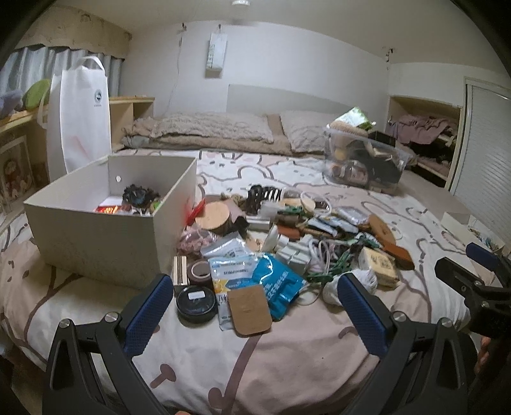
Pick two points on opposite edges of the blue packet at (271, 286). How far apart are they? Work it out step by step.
Physical size ≈ 6.1 cm
Endpoints: (252, 273), (292, 301)
Size in pixels = √((292 - 252)² + (301 - 273)²) = 49 px
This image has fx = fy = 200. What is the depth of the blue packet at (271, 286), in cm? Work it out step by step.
Distance = focal length × physical size / size in pixels = 200 × 6.1 / 49 = 24.9 cm
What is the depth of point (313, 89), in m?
1.20
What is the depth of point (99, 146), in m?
0.43
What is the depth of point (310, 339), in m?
0.19
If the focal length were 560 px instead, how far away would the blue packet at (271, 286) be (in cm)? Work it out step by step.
Distance = focal length × physical size / size in pixels = 560 × 6.1 / 49 = 69.7 cm
